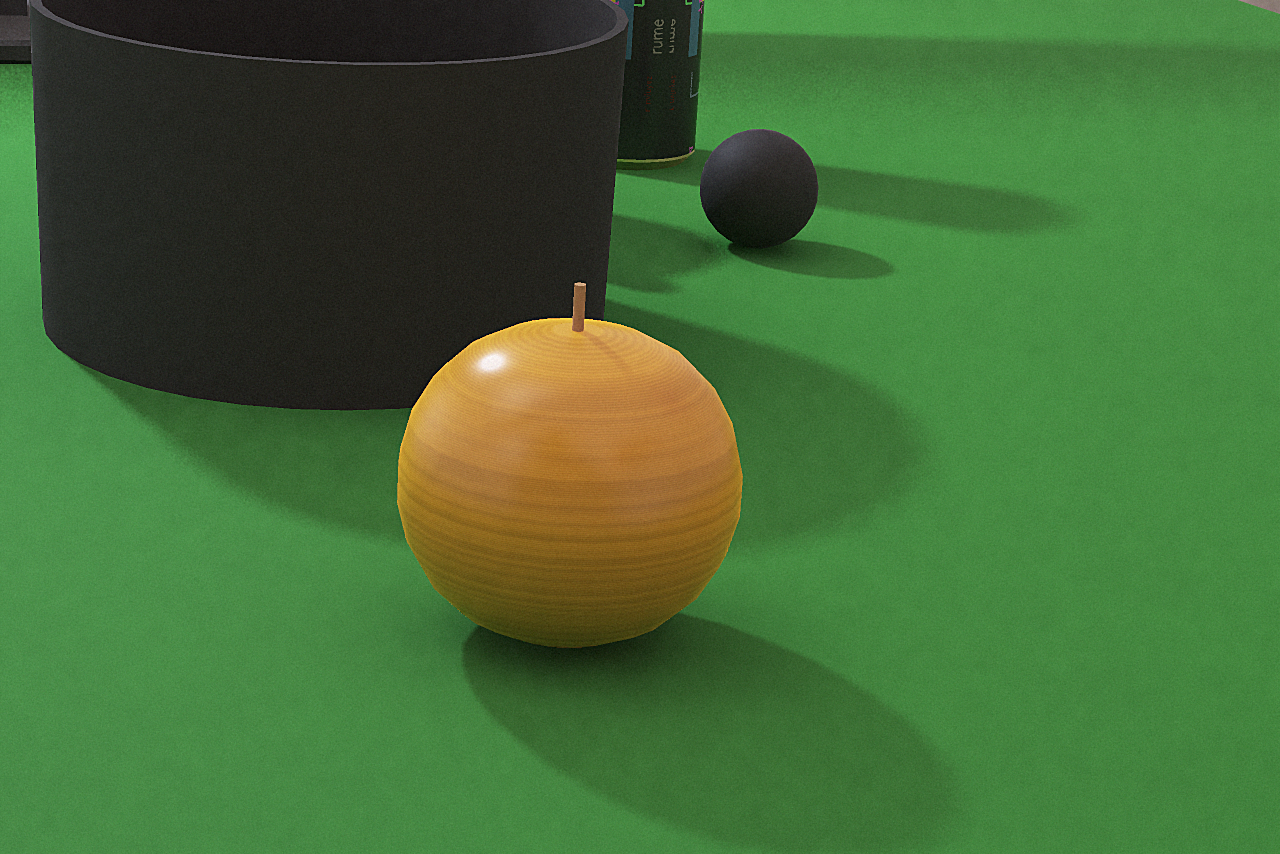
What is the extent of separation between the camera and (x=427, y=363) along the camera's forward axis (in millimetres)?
737

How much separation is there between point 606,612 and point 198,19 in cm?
35.0

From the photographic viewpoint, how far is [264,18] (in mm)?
858

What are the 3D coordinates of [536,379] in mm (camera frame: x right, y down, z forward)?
(-21, -10, 563)

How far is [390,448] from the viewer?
2.322 feet

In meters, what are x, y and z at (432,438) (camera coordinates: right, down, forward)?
(-0.043, 0.002, 0.570)

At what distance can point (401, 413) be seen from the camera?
735 millimetres

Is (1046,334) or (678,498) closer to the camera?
(678,498)

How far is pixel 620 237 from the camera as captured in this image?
92.0 centimetres

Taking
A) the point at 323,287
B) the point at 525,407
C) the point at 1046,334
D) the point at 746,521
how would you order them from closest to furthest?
1. the point at 525,407
2. the point at 746,521
3. the point at 323,287
4. the point at 1046,334

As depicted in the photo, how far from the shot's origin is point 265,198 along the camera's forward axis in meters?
0.71

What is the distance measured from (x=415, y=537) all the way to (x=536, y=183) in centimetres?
18.6

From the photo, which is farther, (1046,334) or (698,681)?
(1046,334)

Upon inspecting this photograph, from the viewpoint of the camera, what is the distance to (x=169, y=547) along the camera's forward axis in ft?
2.08

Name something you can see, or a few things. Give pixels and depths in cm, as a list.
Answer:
- ball (759, 188): 89.3 cm

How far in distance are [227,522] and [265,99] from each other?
0.12m

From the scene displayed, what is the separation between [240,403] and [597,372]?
19.5 centimetres

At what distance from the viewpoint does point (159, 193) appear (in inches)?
28.38
